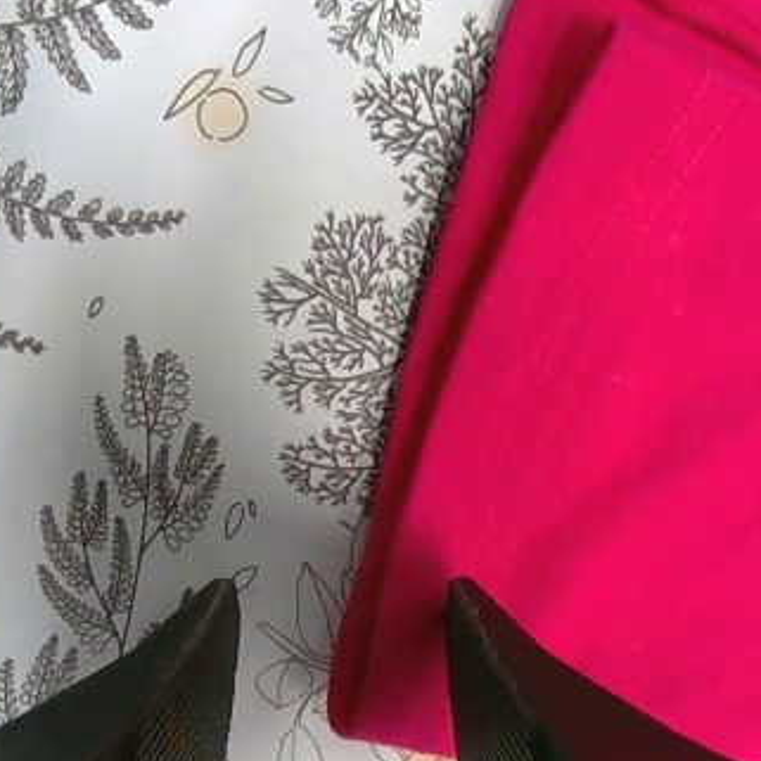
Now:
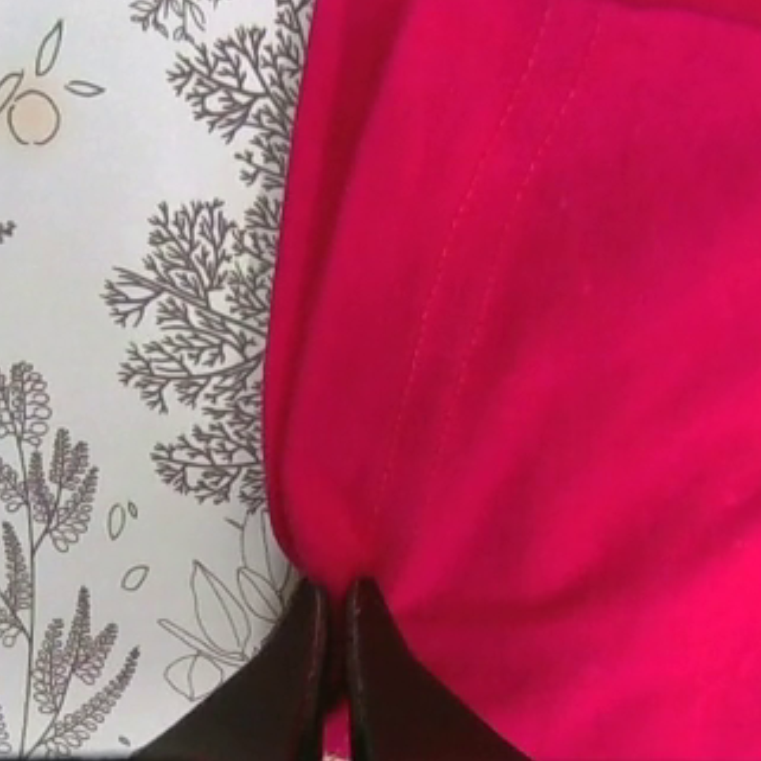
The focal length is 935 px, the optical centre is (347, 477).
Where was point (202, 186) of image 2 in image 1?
[368, 201]
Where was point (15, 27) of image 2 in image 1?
[219, 27]
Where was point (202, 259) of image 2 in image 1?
[357, 269]
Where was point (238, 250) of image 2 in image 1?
[390, 263]
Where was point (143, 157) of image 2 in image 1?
[319, 167]
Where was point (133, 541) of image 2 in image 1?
[247, 541]
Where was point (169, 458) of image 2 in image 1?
[296, 458]
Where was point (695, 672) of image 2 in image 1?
[714, 665]
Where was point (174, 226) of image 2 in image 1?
[336, 235]
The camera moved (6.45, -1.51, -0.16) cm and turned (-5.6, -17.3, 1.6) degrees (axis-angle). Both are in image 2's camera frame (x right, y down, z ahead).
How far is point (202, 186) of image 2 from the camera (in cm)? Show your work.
Same point in image 1: (368, 201)
Lens distortion: small
With the camera's turn undone = (368, 201) rotated by (5.6, 17.3, -1.6) degrees = (658, 75)
Parallax in x = 658 - 202 = 456 px
Pixels from centre = 658 - 347 = 311 px
Depth = (focal length × move right - pixels from centre × move ahead) / parallax = (935 × 6.45 - 311 × (-0.16)) / 456 = (6030.75 - (-49.76)) / 456 = 6080.51 / 456 = 13.3 cm
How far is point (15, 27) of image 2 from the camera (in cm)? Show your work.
Same point in image 1: (219, 27)
Lens distortion: small
With the camera's turn undone = (219, 27) rotated by (5.6, 17.3, -1.6) degrees = (490, -93)
Parallax in x = 490 - 15 = 475 px
Pixels from centre = 490 - 347 = 143 px
Depth = (focal length × move right - pixels from centre × move ahead) / parallax = (935 × 6.45 - 143 × (-0.16)) / 475 = (6030.75 - (-22.88)) / 475 = 6053.63 / 475 = 12.7 cm
